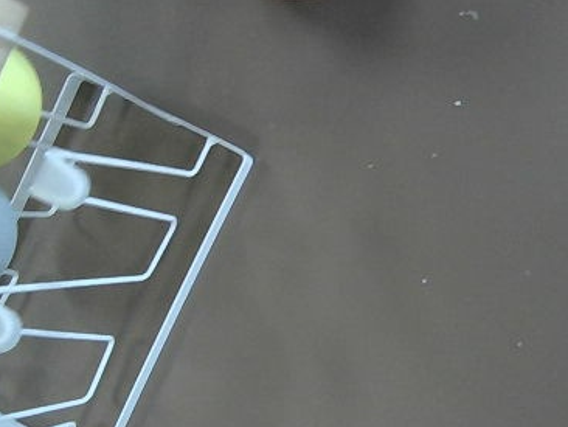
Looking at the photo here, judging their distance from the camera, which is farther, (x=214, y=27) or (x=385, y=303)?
(x=214, y=27)

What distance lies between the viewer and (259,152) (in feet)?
1.494

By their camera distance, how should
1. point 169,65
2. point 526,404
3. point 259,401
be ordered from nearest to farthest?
point 526,404
point 259,401
point 169,65

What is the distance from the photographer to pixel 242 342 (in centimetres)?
44.8

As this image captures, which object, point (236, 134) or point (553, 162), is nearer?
point (553, 162)

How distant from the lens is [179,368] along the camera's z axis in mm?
455

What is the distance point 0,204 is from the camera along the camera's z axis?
1.304 feet

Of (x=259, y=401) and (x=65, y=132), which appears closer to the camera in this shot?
(x=259, y=401)

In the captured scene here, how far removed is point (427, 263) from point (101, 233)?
0.209 meters

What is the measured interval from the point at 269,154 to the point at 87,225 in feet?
0.419

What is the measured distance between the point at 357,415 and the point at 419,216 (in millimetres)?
125

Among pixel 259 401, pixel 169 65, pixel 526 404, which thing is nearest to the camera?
pixel 526 404

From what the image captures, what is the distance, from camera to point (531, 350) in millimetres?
409

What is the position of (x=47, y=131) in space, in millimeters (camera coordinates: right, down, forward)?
(-151, -52, 477)

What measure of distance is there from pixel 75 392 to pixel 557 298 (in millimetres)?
306

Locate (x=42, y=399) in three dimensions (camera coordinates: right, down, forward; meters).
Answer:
(-0.156, 0.121, 0.473)

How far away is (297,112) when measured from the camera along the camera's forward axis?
452 mm

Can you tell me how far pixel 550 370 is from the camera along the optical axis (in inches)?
15.97

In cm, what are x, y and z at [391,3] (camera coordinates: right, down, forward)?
(6.6, -12.8, 44.5)

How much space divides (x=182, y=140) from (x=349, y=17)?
13.0 centimetres

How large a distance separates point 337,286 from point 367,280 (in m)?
0.018

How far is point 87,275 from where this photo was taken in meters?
0.474

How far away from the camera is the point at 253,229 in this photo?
452 millimetres
